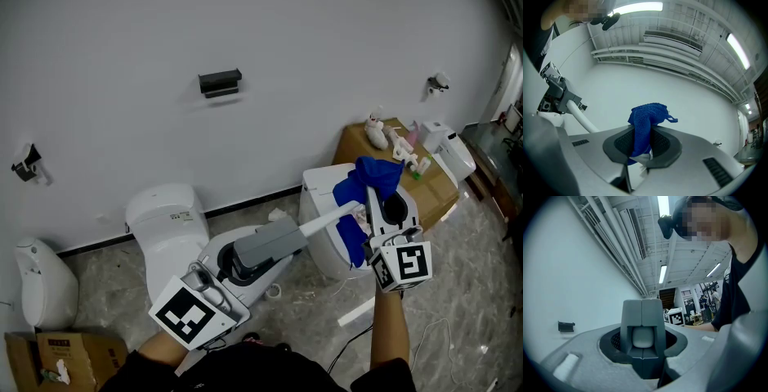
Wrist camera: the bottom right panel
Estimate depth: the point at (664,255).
1.69 meters
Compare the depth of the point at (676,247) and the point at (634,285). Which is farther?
the point at (634,285)
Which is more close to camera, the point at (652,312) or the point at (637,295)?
the point at (652,312)
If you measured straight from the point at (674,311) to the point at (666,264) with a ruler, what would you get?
2.35 meters
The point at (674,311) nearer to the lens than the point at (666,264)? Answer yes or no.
yes
